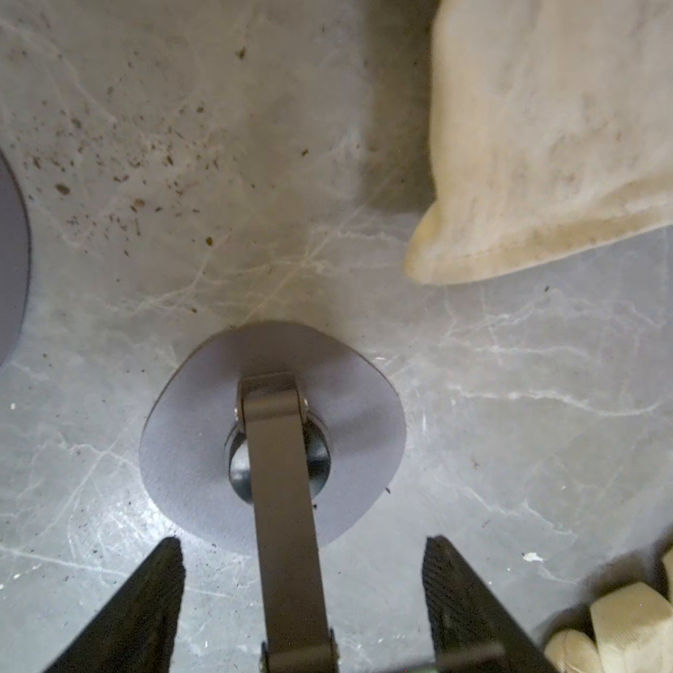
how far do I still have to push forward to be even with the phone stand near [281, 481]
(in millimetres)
8 millimetres
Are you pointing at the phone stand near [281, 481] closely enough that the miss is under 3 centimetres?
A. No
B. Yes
B.
